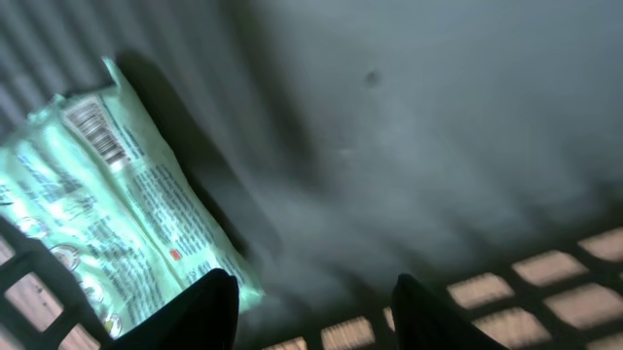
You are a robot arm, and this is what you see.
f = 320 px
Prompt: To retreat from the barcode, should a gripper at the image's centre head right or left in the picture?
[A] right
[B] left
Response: [A] right

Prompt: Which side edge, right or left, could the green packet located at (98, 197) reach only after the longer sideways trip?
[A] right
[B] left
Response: [A] right

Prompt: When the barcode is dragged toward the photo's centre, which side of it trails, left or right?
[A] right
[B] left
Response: [B] left

